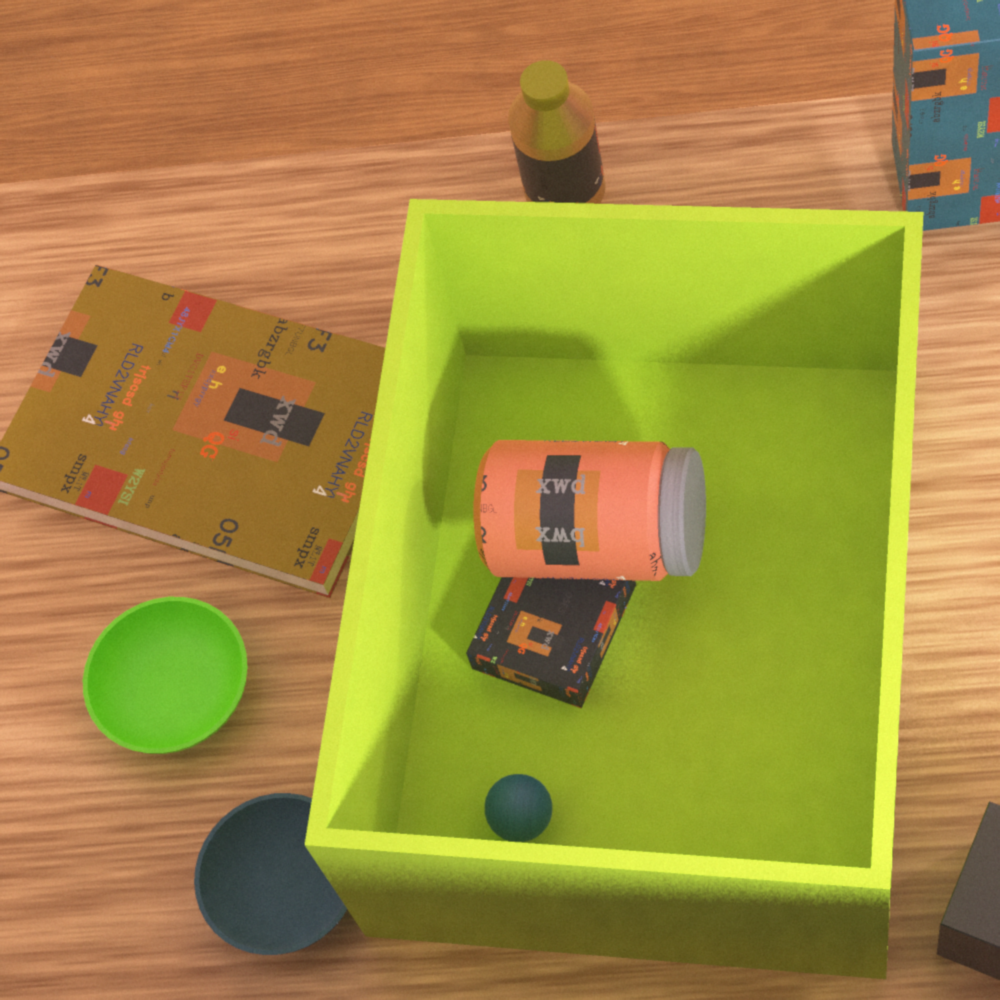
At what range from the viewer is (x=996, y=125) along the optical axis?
55.95 inches

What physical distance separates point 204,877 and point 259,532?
22.6 cm

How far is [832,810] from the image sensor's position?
1352 mm

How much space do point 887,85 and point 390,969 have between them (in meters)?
1.48

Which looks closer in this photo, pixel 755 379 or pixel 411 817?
pixel 411 817

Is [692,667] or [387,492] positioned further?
[692,667]

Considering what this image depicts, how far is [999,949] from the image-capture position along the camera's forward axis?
1.25 meters

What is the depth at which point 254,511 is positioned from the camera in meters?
1.47

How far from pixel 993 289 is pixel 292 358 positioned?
45.5 centimetres

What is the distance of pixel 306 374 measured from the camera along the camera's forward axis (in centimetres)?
151.2

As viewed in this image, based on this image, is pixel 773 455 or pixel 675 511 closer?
pixel 675 511

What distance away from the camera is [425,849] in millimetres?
1199

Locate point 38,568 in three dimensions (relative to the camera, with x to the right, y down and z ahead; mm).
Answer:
(-297, 44, 1499)

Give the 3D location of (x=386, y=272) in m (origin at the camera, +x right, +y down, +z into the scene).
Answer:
(-0.076, -0.153, 1.564)

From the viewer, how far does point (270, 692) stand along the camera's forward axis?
56.59 inches

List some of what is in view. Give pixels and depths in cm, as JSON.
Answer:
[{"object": "ball", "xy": [518, 808], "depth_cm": 133.8}, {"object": "jar", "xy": [590, 509], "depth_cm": 133.0}]

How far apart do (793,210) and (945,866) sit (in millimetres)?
386

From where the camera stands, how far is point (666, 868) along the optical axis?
3.860 feet
